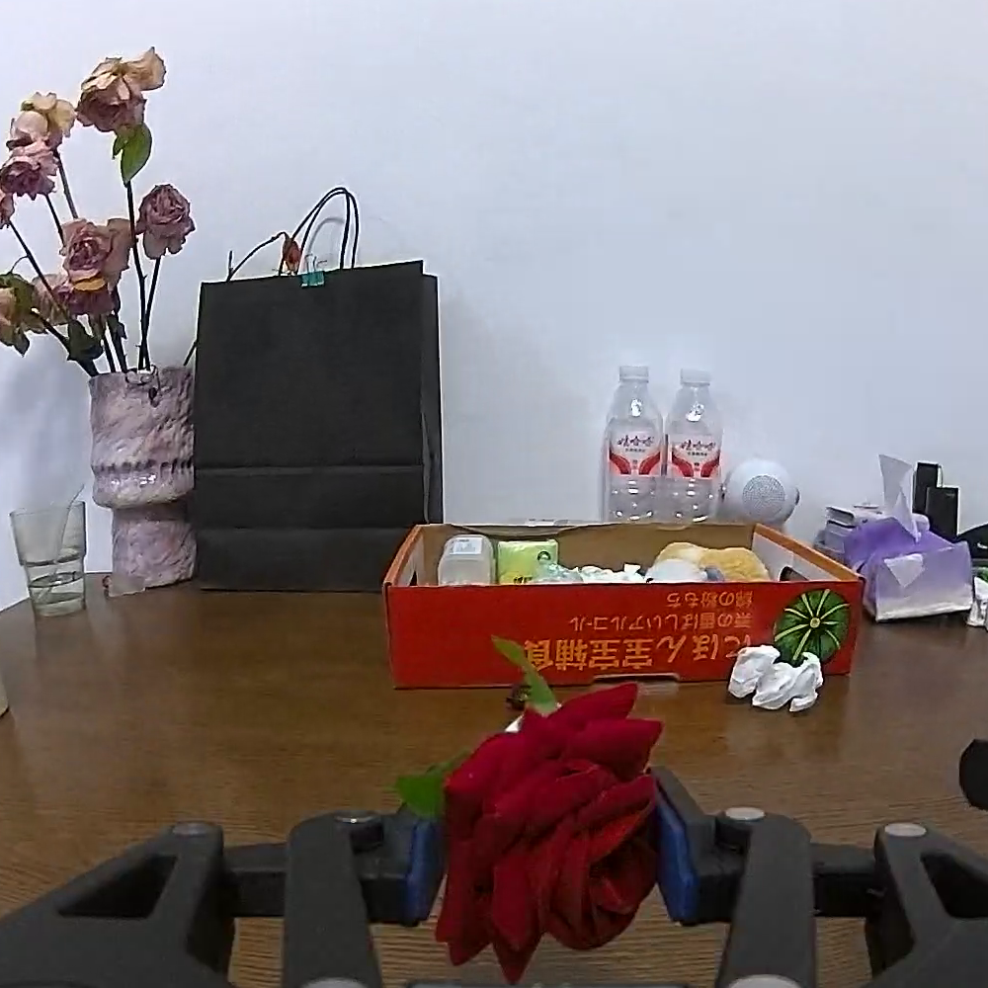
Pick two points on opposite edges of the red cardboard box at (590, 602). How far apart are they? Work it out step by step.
Actual size ≈ 31.8 cm
Opposite edges: (385, 606), (860, 597)
Size in pixels = √((860 - 385)² + (606 - 597)²) = 475 px
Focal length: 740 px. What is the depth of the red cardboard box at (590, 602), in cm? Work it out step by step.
Distance = focal length · actual size / size in pixels = 740 · 31.8 / 475 = 49.5 cm
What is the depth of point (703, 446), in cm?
74.8
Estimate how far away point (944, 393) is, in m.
0.786
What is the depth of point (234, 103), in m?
0.676
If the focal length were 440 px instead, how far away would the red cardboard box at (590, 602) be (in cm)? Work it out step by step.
Distance = focal length · actual size / size in pixels = 440 · 31.8 / 475 = 29.5 cm
